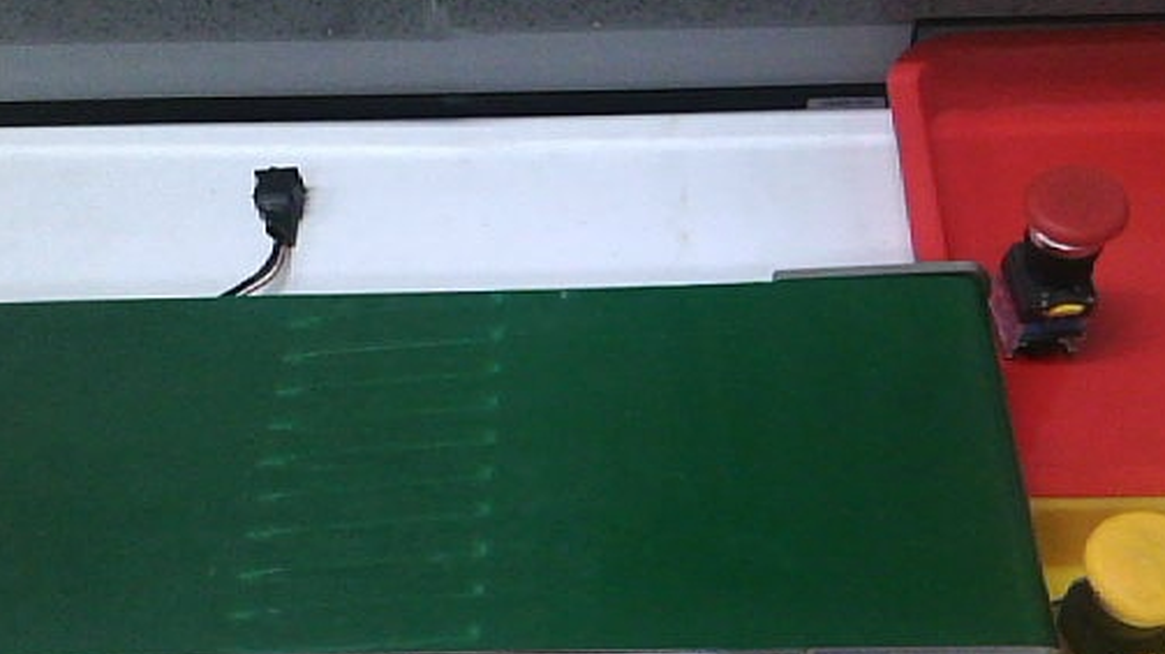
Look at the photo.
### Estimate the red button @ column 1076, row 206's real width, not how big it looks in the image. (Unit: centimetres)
3.6

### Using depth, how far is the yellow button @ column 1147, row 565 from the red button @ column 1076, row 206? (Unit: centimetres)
14.8

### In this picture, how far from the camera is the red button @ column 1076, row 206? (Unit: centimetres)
42.2

